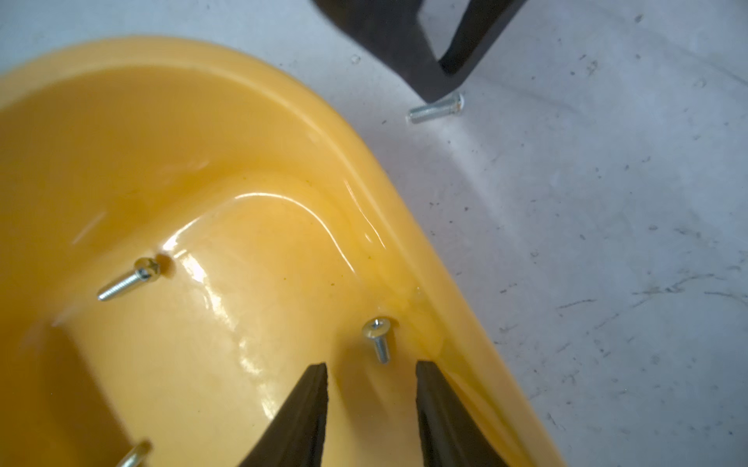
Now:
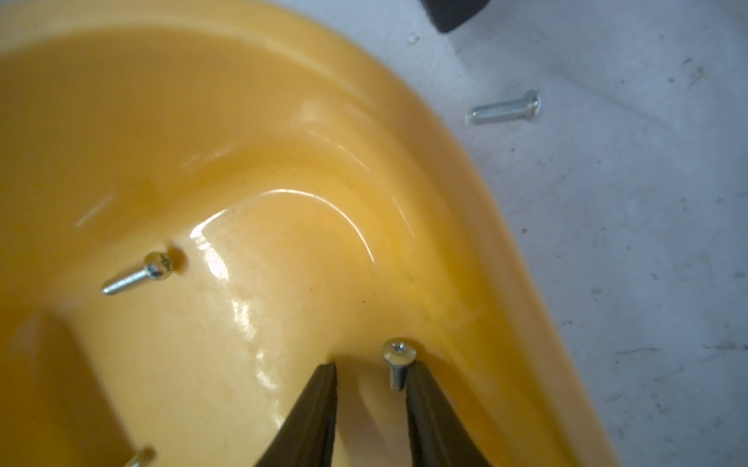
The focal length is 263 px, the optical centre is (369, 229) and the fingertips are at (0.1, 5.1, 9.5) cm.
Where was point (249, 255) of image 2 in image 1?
[228, 254]
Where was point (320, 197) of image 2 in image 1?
[287, 197]
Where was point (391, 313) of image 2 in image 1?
[358, 292]
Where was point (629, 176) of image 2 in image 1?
[549, 154]
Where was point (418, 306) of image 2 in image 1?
[380, 282]
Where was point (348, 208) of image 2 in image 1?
[312, 204]
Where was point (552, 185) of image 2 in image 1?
[485, 168]
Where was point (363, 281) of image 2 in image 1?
[331, 266]
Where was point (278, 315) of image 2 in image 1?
[257, 304]
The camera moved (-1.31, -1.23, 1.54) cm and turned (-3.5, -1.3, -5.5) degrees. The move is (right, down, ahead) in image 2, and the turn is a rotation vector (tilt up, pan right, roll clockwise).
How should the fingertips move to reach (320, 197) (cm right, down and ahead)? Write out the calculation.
Match in image 1: (287, 197)
Lens distortion: small
Without the rotation = (287, 197) rotated by (3.5, 1.3, 5.5) degrees = (297, 173)
Disparity in y = 173 - 197 = -24 px
Pixels from centre = 173 - 229 = -56 px
Depth = (focal length * move down - pixels from centre * move ahead) / disparity = (263 * (-1.23) - (-56) * 1.54) / (-24) = (-323.49 - (-86.24)) / (-24) = -237.25 / (-24) = 9.9 cm
Right of the camera = (x - centre x) * depth / focal length = (320 - 369) * 9.9 / 263 = -1.8 cm
Down from the camera = (y - centre y) * depth / focal length = (197 - 229) * 9.9 / 263 = -1.2 cm
From the fingertips = (right, down, depth) - fingertips = (-1.8, -1.2, 9.9) - (0.1, 5.1, 9.5) = (-1.9, -6.3, 0.4) cm
Would the fingertips close on that exact spot? no
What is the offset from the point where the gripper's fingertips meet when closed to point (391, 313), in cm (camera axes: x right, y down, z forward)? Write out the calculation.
Match in image 1: (358, 292)
Lens distortion: small
Without the rotation = (358, 292) rotated by (3.5, 1.3, 5.5) degrees = (359, 274)
Disparity in y = 274 - 313 = -39 px
Pixels from centre = 274 - 229 = 45 px
Depth = (focal length * move down - pixels from centre * move ahead) / disparity = (263 * (-1.23) - 45 * 1.54) / (-39) = (-323.49 - 69.3) / (-39) = -392.79 / (-39) = 10.1 cm
Right of the camera ≈ 0.8 cm
Down from the camera ≈ 3.0 cm
From the fingertips = (right, down, depth) - fingertips = (0.8, 3.0, 10.1) - (0.1, 5.1, 9.5) = (0.7, -2.1, 0.6) cm
Would the fingertips close on that exact spot? maybe
